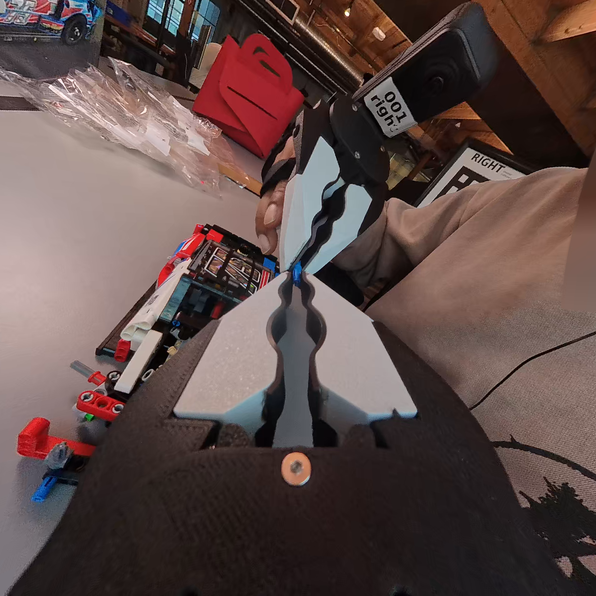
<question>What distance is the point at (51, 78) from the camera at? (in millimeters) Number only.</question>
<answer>443</answer>
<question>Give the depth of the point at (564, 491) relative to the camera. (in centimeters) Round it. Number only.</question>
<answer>17</answer>
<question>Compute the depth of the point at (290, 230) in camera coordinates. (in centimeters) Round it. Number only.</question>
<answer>16</answer>
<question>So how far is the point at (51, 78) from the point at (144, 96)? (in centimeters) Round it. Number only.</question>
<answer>15</answer>
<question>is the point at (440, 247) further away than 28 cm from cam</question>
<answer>yes</answer>
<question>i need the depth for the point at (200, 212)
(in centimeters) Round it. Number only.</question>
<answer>43</answer>
